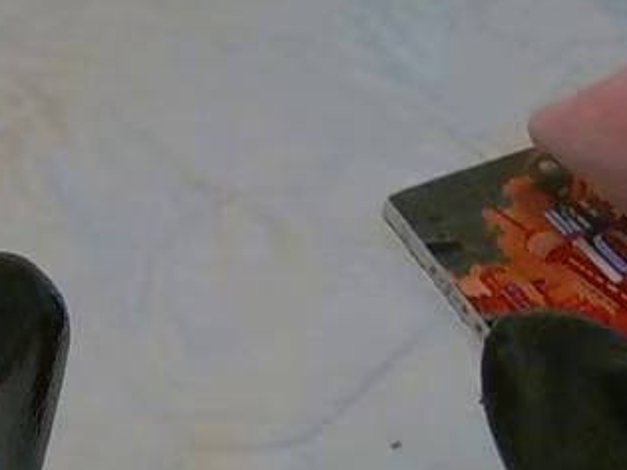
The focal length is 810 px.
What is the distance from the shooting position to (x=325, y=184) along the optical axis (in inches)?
14.82

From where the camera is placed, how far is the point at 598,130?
0.322 m

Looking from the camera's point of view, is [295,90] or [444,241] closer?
[444,241]

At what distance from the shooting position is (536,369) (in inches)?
3.71

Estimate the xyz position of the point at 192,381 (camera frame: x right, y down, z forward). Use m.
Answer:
(-0.044, 0.053, 0.291)

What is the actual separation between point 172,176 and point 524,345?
294mm

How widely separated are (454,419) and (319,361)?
51 mm

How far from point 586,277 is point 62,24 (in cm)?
32.6

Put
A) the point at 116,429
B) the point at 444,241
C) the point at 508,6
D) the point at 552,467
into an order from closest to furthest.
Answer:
the point at 552,467
the point at 116,429
the point at 444,241
the point at 508,6

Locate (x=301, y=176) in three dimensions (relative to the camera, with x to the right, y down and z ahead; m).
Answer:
(-0.006, -0.026, 0.380)

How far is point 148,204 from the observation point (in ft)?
1.181

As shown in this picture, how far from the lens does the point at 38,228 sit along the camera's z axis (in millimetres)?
344

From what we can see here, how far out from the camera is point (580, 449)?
0.274 ft

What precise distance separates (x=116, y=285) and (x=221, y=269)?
0.043 meters

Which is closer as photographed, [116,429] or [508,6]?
[116,429]

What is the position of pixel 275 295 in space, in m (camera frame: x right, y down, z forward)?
(-0.015, 0.024, 0.324)

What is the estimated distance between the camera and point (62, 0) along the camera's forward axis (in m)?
0.501

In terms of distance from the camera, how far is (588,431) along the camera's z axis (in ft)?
0.269

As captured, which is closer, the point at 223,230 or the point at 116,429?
the point at 116,429

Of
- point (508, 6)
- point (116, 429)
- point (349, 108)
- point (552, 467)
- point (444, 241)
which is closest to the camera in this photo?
point (552, 467)

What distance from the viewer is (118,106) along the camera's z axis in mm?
416

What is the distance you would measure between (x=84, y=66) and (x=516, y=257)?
0.834 ft

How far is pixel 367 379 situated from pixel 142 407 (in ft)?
0.266
